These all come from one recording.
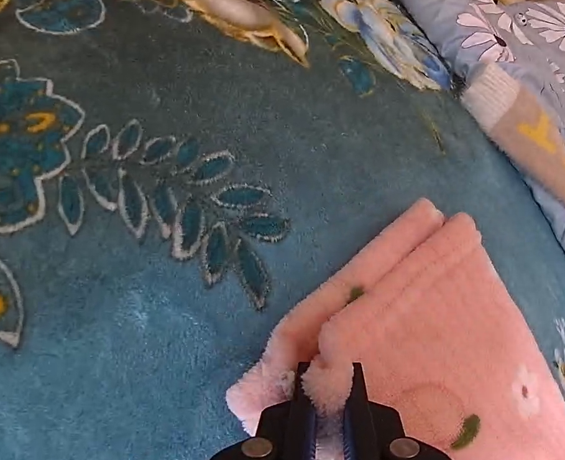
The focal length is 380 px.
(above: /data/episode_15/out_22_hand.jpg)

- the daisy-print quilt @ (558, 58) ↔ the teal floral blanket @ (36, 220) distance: 92 centimeters
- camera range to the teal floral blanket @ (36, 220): 12 centimeters
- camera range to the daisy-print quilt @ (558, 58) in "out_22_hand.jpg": 61 centimeters
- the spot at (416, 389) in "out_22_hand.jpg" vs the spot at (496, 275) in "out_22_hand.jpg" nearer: The spot at (416, 389) in "out_22_hand.jpg"
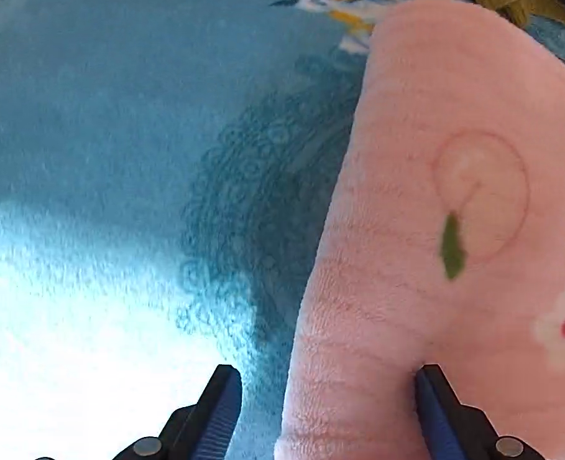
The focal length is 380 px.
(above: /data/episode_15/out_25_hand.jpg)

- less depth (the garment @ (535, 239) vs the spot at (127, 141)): The garment @ (535, 239)
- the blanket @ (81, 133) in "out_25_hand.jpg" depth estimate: 18 centimeters
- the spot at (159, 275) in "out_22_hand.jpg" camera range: 13 centimeters
